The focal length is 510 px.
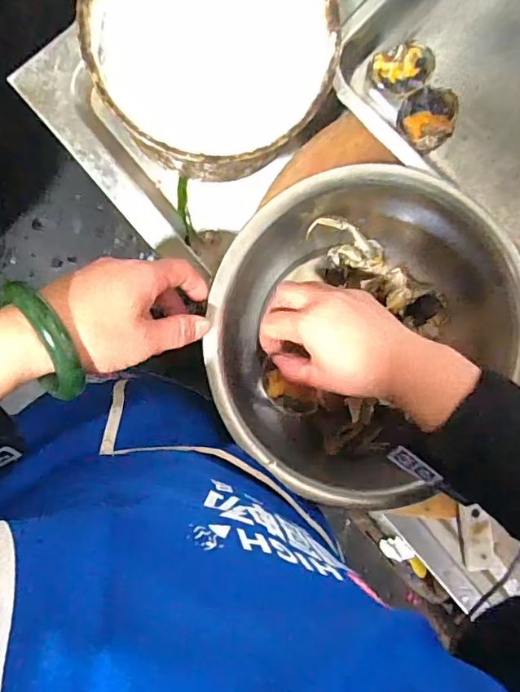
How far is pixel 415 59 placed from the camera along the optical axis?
47.8 centimetres

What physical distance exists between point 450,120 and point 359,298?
0.734ft

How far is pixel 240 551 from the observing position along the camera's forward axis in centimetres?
23.0

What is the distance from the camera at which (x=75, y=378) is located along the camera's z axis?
11.38 inches

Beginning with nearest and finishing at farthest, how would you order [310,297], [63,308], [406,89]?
[63,308] → [310,297] → [406,89]

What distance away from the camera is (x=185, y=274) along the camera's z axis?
1.200ft

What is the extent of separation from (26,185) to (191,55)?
911 mm

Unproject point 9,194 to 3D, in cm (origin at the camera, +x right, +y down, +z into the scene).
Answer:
(-58.9, -35.7, 120.9)

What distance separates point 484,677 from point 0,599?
19.5 cm

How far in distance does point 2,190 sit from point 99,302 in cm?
108.7

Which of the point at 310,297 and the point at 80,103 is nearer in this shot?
the point at 310,297

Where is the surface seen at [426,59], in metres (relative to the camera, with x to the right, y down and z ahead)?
(0.155, -0.266, 0.477)

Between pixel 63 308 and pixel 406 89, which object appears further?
pixel 406 89

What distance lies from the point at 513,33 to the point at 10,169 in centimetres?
108.8

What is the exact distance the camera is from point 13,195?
3.985ft

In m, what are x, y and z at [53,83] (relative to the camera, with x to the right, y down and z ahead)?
(-0.199, -0.254, 0.497)

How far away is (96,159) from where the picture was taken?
19.79 inches

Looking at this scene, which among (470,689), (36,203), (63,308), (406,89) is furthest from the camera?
(36,203)

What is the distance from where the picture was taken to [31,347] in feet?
0.899

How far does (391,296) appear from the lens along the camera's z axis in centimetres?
48.2

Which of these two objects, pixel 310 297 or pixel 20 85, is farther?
pixel 20 85

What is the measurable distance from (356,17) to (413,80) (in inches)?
3.21

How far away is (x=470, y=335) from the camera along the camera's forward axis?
1.616ft
